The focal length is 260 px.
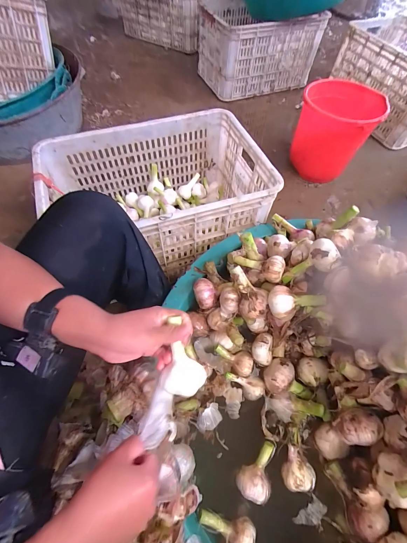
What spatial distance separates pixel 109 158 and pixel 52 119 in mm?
419

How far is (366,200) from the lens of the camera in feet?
3.395

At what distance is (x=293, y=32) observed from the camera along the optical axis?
119.1 cm

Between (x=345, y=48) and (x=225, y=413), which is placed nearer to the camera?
(x=225, y=413)

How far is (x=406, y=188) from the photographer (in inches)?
40.65

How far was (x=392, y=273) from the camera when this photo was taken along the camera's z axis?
0.375 metres

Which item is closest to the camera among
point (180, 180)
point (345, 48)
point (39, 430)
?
point (39, 430)

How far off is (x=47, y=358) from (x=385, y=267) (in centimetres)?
47.4

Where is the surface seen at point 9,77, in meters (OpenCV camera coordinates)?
(-0.663, -0.663, 0.877)

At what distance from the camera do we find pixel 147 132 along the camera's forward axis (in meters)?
0.721

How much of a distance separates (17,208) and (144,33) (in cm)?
158.2

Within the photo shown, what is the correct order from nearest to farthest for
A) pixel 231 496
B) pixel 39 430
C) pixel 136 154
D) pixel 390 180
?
pixel 39 430 → pixel 231 496 → pixel 136 154 → pixel 390 180

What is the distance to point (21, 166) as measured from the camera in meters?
1.014

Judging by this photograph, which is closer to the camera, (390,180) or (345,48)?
(390,180)

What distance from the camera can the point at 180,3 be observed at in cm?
149.3

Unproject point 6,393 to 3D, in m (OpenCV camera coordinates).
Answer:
(-0.245, 0.152, 0.319)

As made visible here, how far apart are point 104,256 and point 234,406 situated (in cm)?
34.9

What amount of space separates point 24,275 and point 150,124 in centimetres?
56.2

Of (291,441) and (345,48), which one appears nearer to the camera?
(291,441)

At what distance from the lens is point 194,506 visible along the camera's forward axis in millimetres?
339

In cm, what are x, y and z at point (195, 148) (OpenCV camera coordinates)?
(-2.5, -39.6, 82.8)

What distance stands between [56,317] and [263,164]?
564 millimetres

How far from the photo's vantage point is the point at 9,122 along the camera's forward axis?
33.80 inches
